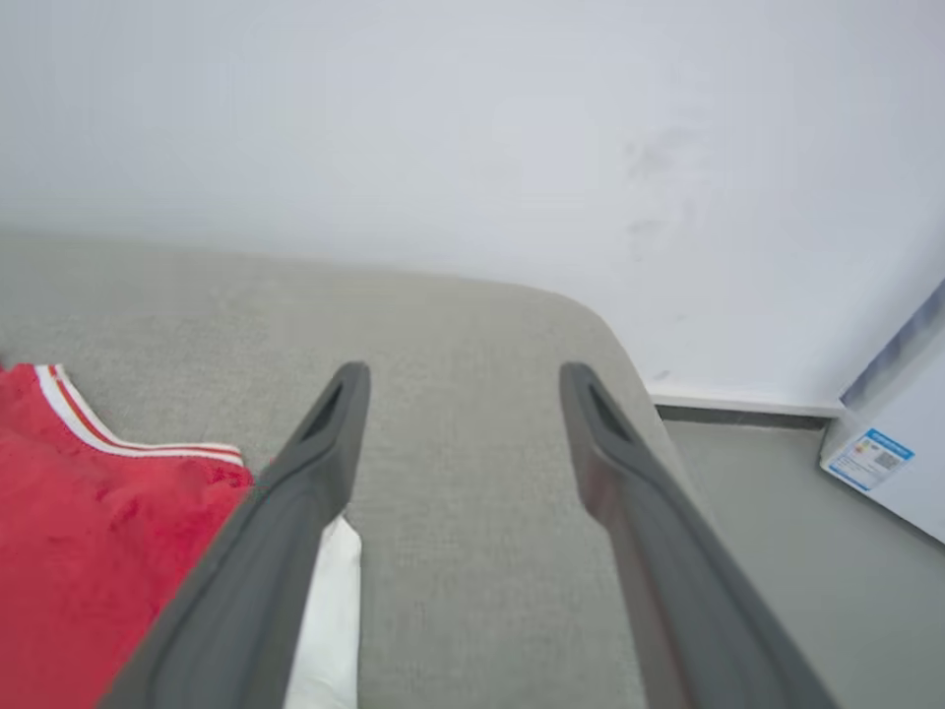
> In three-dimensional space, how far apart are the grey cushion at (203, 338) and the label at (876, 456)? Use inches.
Around 38.7 inches.
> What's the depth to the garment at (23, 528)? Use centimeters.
Its depth is about 21.0 centimeters.
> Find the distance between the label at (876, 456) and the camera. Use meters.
I'd say 0.764 meters.
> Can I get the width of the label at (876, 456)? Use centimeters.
I'd say 9.8 centimeters.
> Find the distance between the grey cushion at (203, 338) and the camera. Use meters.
About 0.357 meters from the camera.
